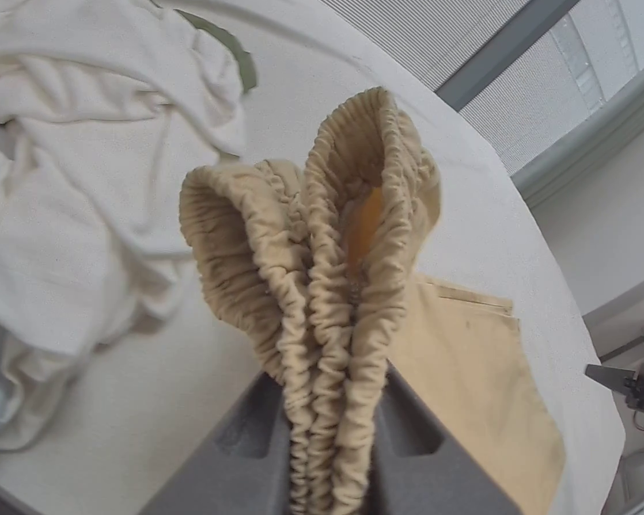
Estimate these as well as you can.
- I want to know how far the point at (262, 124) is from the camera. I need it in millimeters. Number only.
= 255
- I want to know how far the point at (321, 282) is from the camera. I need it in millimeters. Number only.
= 63
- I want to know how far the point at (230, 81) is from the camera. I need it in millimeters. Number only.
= 198
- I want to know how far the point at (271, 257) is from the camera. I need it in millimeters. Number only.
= 62
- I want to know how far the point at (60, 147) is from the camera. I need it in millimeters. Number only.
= 89
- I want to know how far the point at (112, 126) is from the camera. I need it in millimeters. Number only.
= 108
